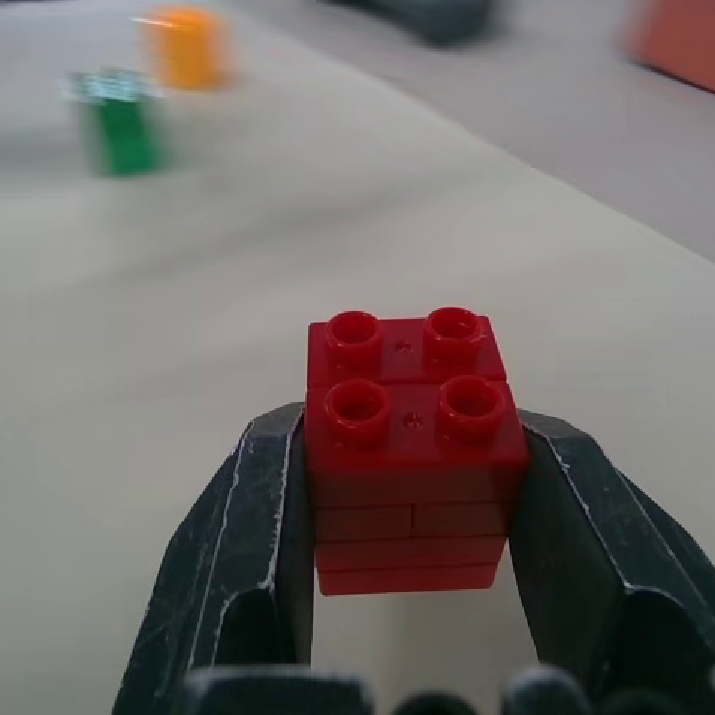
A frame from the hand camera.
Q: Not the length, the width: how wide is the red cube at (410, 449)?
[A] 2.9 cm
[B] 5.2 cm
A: A
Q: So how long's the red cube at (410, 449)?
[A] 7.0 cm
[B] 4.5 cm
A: B
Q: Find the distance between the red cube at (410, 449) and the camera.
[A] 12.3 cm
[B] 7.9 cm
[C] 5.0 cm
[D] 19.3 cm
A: B
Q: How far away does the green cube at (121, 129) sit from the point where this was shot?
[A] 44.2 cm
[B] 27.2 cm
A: B
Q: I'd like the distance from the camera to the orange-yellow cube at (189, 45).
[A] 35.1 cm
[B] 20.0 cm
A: A
